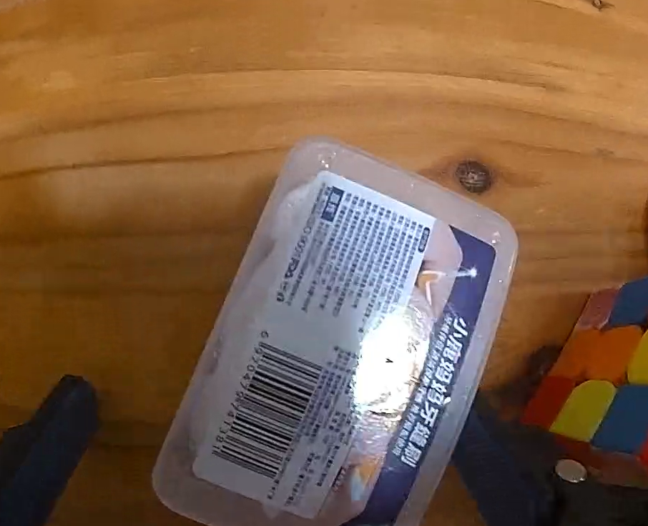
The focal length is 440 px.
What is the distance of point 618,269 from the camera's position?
0.138 meters

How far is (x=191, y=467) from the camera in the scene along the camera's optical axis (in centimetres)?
8.0

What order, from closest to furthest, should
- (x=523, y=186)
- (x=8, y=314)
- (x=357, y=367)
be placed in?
(x=357, y=367)
(x=8, y=314)
(x=523, y=186)

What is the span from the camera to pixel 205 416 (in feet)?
0.268

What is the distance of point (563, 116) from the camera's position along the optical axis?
14.6 cm

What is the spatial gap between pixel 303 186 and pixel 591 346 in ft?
0.314

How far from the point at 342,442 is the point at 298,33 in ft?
0.414

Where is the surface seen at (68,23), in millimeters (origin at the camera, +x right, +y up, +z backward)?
(-92, 91, -126)

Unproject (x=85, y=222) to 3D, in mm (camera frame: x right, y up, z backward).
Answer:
(-70, 12, -115)

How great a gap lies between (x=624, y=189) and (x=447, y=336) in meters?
0.119

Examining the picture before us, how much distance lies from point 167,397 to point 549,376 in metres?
0.113

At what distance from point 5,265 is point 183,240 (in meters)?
0.059

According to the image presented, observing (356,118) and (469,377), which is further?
(356,118)

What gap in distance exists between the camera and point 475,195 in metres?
0.133

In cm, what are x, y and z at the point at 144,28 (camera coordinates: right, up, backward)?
(-6.1, 8.3, -12.9)

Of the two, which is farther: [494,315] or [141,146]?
[141,146]

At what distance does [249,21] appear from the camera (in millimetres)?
134

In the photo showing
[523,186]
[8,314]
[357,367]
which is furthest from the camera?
[523,186]

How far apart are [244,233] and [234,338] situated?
1.71 inches

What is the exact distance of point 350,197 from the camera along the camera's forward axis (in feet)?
0.303

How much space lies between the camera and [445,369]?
89 millimetres

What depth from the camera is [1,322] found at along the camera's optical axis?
0.348ft

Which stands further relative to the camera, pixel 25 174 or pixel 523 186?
pixel 523 186
